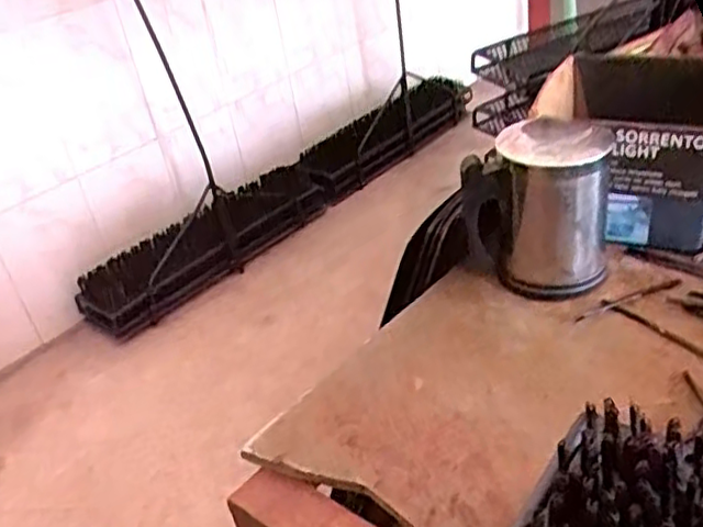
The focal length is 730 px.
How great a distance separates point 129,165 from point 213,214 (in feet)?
0.688

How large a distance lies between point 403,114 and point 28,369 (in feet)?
3.446

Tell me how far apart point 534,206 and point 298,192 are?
1.324 m

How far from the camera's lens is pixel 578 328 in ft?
1.709

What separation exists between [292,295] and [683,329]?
45.71 inches

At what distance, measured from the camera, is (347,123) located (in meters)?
1.956

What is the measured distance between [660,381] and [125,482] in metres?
0.959

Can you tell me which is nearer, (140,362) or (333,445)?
(333,445)

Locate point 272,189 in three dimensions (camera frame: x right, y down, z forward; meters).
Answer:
(-0.190, -0.179, 1.769)

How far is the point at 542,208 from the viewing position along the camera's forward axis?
52.8 cm

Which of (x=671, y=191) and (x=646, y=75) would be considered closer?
(x=671, y=191)

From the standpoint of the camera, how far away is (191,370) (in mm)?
1347

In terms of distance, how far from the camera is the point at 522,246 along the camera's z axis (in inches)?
21.56

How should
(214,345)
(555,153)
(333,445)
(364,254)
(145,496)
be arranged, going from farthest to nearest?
(364,254)
(214,345)
(145,496)
(555,153)
(333,445)

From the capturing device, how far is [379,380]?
0.497m

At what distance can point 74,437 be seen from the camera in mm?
1272

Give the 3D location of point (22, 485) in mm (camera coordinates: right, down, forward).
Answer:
(-552, 373, 1227)

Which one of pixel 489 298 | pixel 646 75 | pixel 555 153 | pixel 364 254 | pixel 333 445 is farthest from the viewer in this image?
pixel 364 254

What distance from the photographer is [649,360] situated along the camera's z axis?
483mm

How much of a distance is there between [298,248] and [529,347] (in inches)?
49.35

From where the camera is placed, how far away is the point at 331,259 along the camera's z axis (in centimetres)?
168.2

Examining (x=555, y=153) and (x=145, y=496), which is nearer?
(x=555, y=153)

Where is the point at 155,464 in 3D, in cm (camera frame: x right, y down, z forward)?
(-32.3, 33.2, 120.4)
